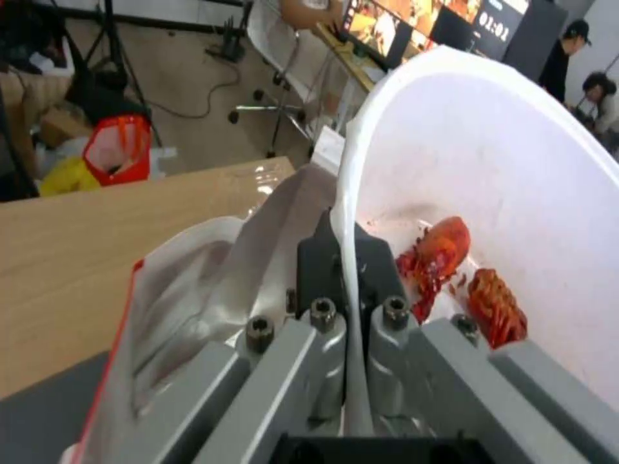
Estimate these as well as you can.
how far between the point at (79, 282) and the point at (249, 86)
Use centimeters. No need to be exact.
233 cm
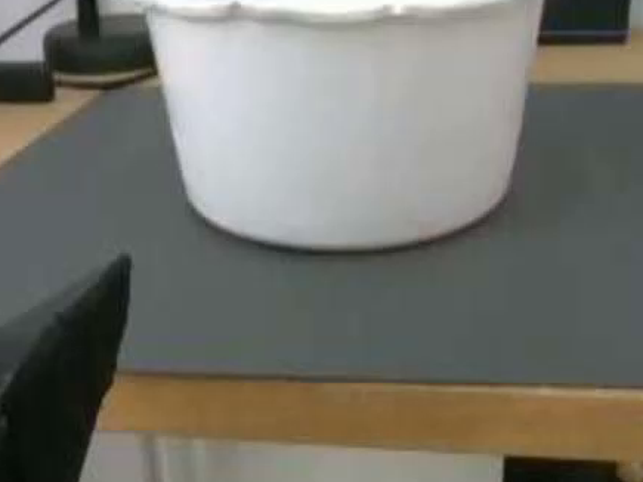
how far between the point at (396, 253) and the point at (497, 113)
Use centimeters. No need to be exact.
7 cm
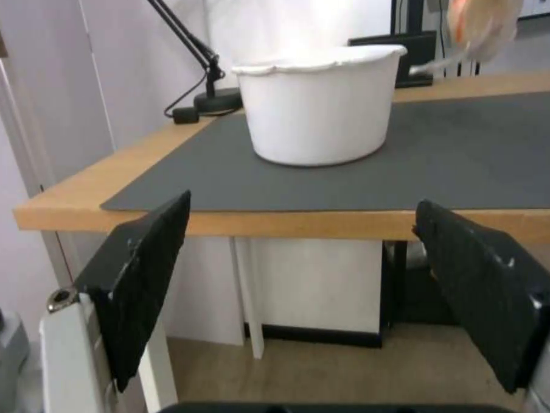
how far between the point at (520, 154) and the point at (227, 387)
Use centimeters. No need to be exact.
107 cm
